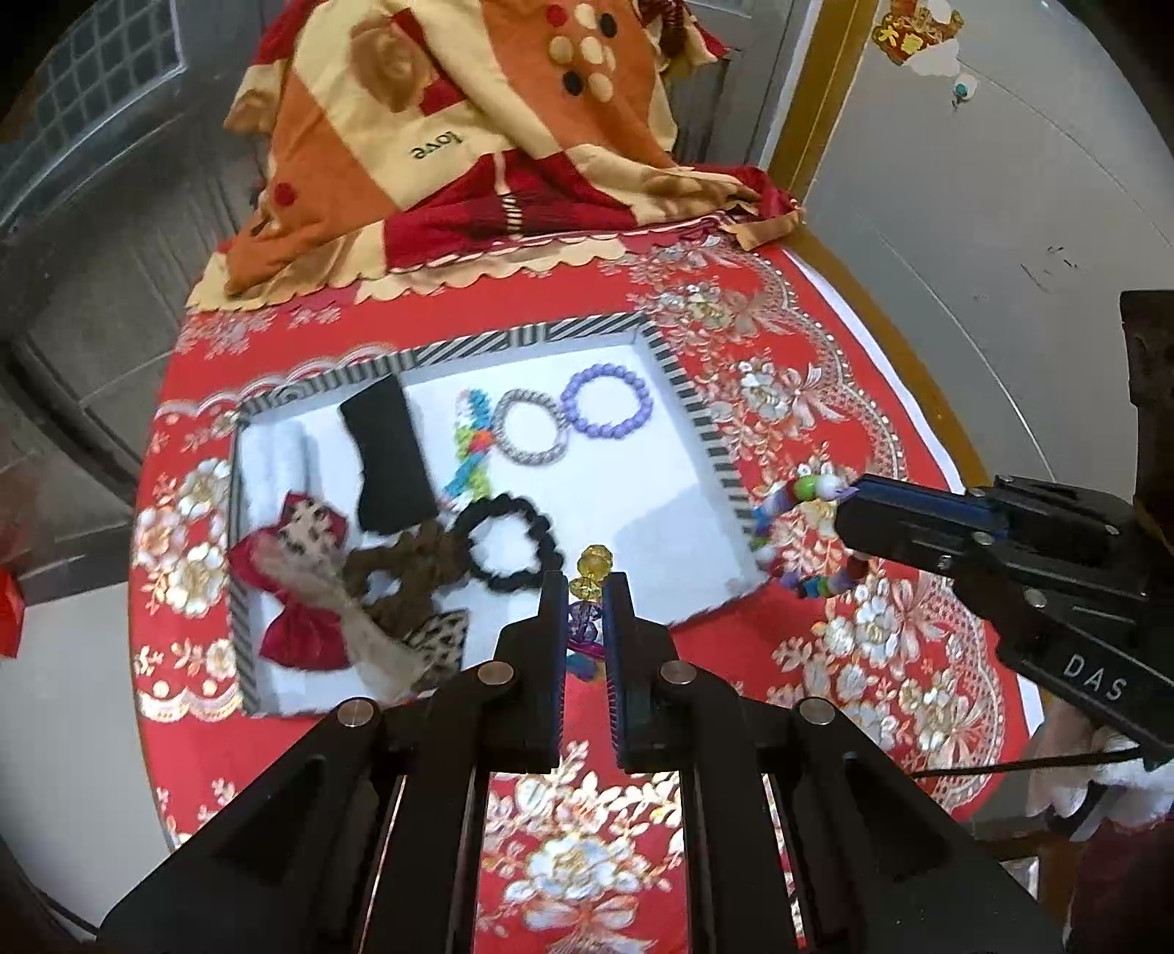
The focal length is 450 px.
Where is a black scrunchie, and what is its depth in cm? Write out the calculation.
Position in the image: (503, 505)
Opposite edges: (485, 498), (531, 589)
Apparent span = √((531 - 485)² + (589 - 498)²) = 102 px
Physical span ≈ 6.3 cm
Depth = focal length × physical span / apparent span = 450 × 6.3 / 102 = 27.8 cm
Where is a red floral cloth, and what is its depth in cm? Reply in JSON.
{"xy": [580, 866], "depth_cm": 19.2}
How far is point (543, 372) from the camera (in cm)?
34.4
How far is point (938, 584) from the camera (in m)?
0.294
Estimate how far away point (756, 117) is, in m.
0.581
